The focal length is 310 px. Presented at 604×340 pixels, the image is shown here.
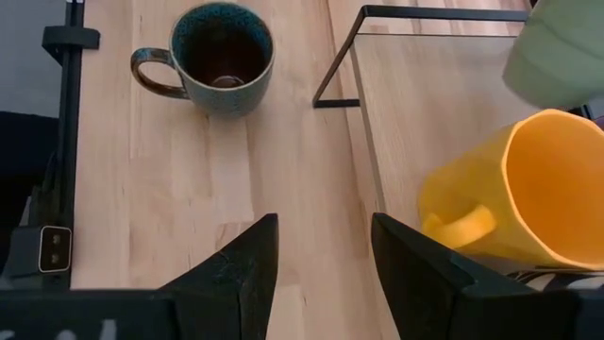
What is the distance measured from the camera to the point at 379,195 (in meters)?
0.255

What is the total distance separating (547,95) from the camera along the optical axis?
241mm

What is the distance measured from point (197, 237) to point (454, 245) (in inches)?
10.83

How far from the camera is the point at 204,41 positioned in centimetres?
33.1

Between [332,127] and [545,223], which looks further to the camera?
[332,127]

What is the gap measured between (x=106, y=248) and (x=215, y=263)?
329mm

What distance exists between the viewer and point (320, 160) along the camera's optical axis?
15.89 inches

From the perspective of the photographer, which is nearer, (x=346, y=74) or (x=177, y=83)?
(x=177, y=83)

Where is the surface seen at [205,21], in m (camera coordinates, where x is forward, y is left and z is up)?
(0.312, 0.096, 0.152)

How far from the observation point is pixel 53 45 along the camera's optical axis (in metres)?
0.374

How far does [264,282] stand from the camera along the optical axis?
0.083 meters

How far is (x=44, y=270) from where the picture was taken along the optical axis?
279mm

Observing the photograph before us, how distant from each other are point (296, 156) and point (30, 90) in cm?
32.6

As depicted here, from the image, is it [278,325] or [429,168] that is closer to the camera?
[429,168]

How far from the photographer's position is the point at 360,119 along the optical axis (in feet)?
1.413

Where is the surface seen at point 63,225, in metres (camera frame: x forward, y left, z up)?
(0.321, 0.249, -0.057)

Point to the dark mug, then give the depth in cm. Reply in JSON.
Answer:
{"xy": [222, 57], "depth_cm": 36.2}
